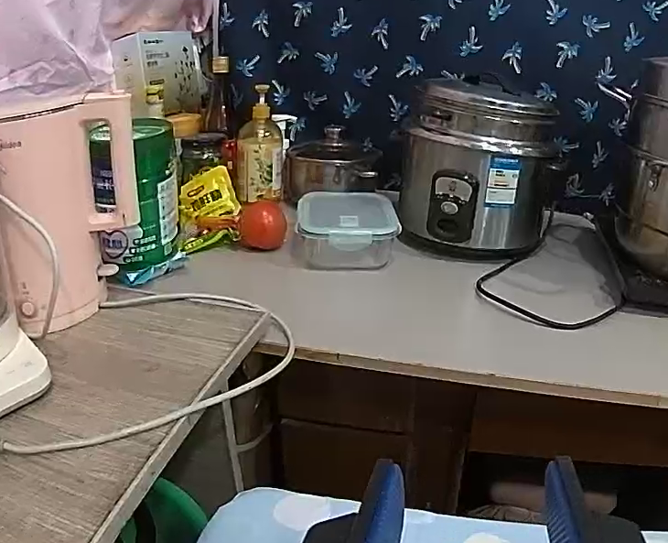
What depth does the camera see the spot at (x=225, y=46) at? 115 centimetres
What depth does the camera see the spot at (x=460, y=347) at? 62 centimetres
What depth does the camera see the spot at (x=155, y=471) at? 41 centimetres
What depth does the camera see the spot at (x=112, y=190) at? 66 centimetres
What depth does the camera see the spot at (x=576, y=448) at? 69 centimetres
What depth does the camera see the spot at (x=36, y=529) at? 33 centimetres
